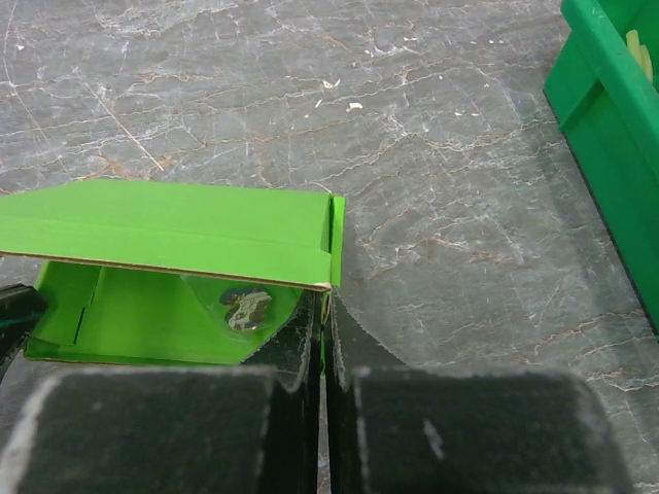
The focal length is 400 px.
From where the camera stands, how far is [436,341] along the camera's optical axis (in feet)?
0.615

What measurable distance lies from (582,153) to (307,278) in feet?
0.662

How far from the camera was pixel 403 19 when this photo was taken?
291 mm

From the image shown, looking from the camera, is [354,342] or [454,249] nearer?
[354,342]

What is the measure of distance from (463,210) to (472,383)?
19.9cm

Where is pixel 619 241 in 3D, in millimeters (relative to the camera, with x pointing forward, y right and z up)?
(206, 151, 3)

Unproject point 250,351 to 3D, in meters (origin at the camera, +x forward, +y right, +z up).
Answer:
(0.183, -0.035, -0.047)

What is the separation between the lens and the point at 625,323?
193 mm

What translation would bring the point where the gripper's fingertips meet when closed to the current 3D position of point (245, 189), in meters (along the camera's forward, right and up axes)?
(0.048, -0.038, 0.047)

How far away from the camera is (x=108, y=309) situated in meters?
0.190

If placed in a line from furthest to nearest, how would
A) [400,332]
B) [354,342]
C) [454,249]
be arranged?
[454,249]
[400,332]
[354,342]

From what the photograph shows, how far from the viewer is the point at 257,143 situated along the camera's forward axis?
237 mm

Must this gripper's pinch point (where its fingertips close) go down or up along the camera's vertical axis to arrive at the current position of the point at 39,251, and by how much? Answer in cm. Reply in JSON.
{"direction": "up", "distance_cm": 1.7}

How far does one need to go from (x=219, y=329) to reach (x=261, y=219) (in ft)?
0.227

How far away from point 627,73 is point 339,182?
14.3 centimetres

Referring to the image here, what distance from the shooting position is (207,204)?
0.160 m

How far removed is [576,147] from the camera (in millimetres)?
232

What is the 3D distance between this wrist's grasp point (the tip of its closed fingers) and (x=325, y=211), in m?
0.038

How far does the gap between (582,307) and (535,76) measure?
161mm

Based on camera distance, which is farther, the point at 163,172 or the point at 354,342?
the point at 163,172

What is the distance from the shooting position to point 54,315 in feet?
0.565

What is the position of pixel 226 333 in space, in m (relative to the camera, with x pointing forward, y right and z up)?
(0.184, -0.047, -0.040)

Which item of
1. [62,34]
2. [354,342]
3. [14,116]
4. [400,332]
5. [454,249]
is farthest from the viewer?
[62,34]

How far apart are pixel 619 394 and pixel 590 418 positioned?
190 millimetres

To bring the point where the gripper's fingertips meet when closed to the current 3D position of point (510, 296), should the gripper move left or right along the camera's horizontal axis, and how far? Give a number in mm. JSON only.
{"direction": "right", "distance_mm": 92}

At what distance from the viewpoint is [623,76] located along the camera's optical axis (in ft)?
0.590
